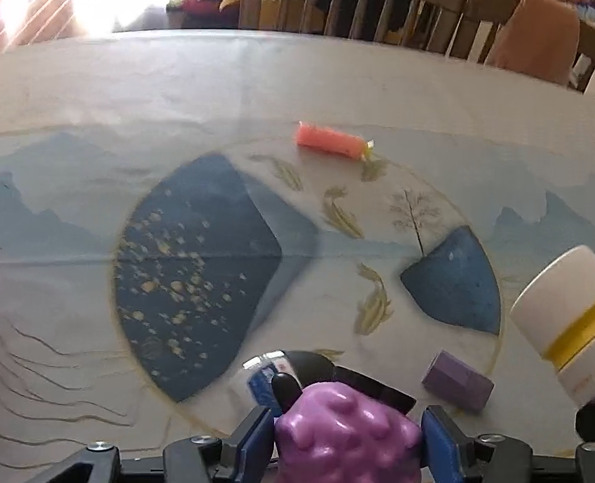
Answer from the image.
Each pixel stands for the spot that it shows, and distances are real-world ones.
[request] How long would a straight line from pixel (10, 462) to pixel (461, 141) be?
[reply] About 41.0 cm.
[request] Checking: how far is pixel (10, 462) from my camera right now?
[reply] It's roughly 17.6 cm from the lens.
[request] Give me the direct distance from pixel (289, 162) to pixel (53, 157).
[reply] They're about 17.9 cm apart.
